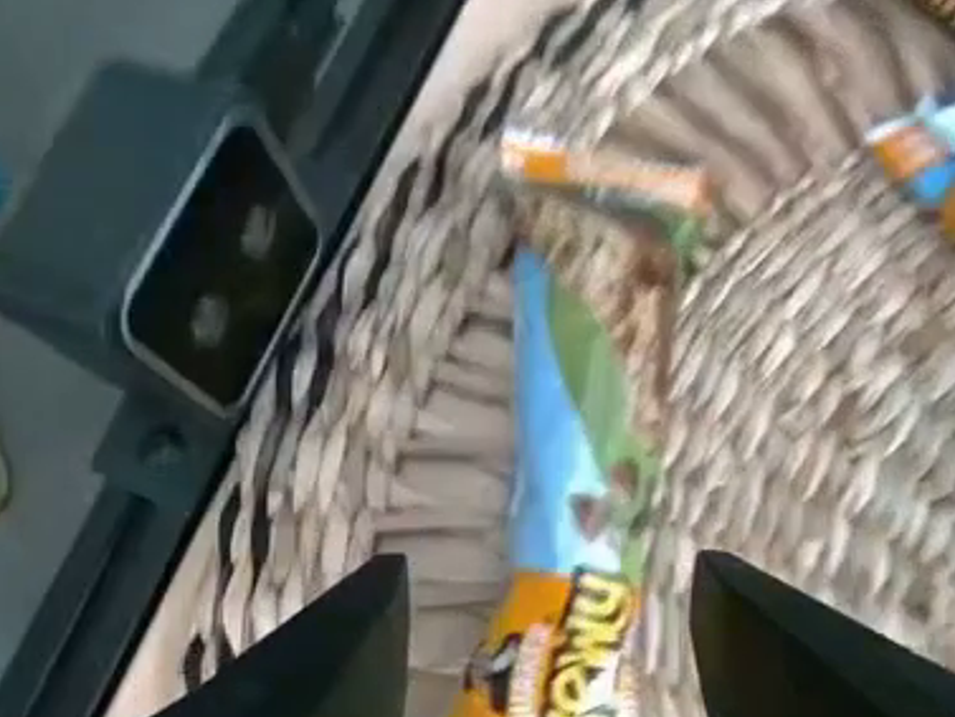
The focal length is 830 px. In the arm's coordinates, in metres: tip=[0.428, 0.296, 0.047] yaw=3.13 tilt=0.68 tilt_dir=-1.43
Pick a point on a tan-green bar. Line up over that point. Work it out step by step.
Tan-green bar: at (561, 594)
Where the gripper would land: (552, 606)
Offset right in the image ≈ 0.001 m
Offset up in the image ≈ 0.002 m
Image right, in the arm's axes = (cos(yaw), sin(yaw)) = (cos(3.13), sin(3.13)) = (-1.000, 0.012)
Image up, in the arm's axes = (-sin(yaw), cos(yaw)) = (-0.012, -1.000)
Move = offset right · image right + offset up · image up = 0.001 · (-1.000, 0.012) + 0.002 · (-0.012, -1.000) = (-0.001, -0.002) m
New position = tip + move = (0.428, 0.296) + (-0.001, -0.002) = (0.427, 0.294) m
Length of the move = √((-0.001)² + (-0.002)²) = 0.002 m
Lined up before moving (within 0.02 m)? 0.002 < 0.02, so yes
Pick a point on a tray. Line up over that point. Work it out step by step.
Tray: at (837, 467)
Where the gripper would land: (552, 606)
Offset right in the image ≈ 0.054 m
Offset up in the image ≈ 0.029 m
Image right, in the arm's axes = (cos(yaw), sin(yaw)) = (cos(3.13), sin(3.13)) = (-1.000, 0.012)
Image up, in the arm's axes = (-sin(yaw), cos(yaw)) = (-0.012, -1.000)
Move = offset right · image right + offset up · image up = 0.054 · (-1.000, 0.012) + 0.029 · (-0.012, -1.000) = (-0.054, -0.028) m
New position = tip + move = (0.428, 0.296) + (-0.054, -0.028) = (0.374, 0.268) m
Length of the move = √((-0.054)² + (-0.028)²) = 0.061 m
Lined up before moving (within 0.02 m)? 0.061 ≥ 0.02, so no
